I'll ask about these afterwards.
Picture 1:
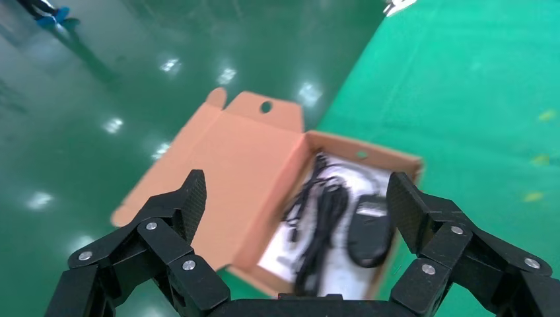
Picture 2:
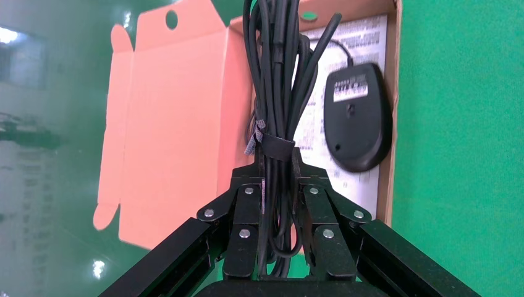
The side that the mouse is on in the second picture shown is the right.
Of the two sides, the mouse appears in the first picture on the right.
